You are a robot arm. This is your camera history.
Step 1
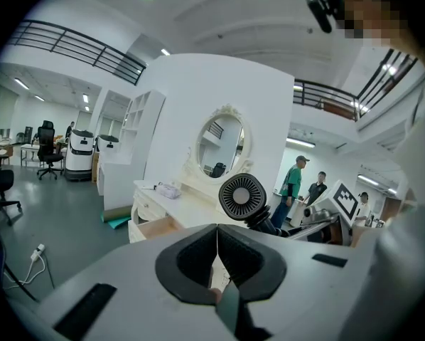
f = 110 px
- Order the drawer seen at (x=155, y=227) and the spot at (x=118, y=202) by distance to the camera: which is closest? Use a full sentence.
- Of the drawer seen at (x=155, y=227) and the spot at (x=118, y=202), the shallower in depth is the drawer seen at (x=155, y=227).
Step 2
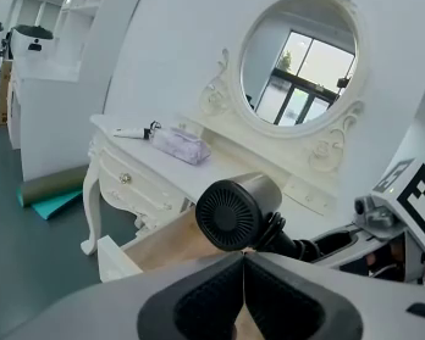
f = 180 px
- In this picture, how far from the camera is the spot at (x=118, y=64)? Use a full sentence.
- The spot at (x=118, y=64) is at a depth of 114 centimetres.
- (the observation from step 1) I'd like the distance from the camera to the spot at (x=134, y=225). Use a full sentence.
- Relative to the camera, the spot at (x=134, y=225) sits at a depth of 39 centimetres.
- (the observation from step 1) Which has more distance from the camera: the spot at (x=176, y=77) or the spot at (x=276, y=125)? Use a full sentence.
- Of the spot at (x=276, y=125) and the spot at (x=176, y=77), the one farther from the camera is the spot at (x=176, y=77).
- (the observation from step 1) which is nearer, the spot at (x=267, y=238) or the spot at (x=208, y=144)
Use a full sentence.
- Between the spot at (x=267, y=238) and the spot at (x=208, y=144), the one more in the foreground is the spot at (x=267, y=238).
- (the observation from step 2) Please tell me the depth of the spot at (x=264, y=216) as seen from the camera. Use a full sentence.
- The range from the camera to the spot at (x=264, y=216) is 16 centimetres.
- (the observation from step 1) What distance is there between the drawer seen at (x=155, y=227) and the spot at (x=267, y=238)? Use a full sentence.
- The Euclidean distance from the drawer seen at (x=155, y=227) to the spot at (x=267, y=238) measures 63 centimetres.
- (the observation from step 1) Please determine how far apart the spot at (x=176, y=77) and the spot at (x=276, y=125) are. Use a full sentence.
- The spot at (x=176, y=77) and the spot at (x=276, y=125) sit about 173 centimetres from each other.
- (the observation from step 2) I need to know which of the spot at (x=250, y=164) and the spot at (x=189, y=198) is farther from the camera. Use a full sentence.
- Of the spot at (x=250, y=164) and the spot at (x=189, y=198), the one with the larger depth is the spot at (x=250, y=164).
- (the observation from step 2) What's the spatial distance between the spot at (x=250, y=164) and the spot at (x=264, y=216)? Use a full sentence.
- The spot at (x=250, y=164) and the spot at (x=264, y=216) sit about 55 centimetres from each other.
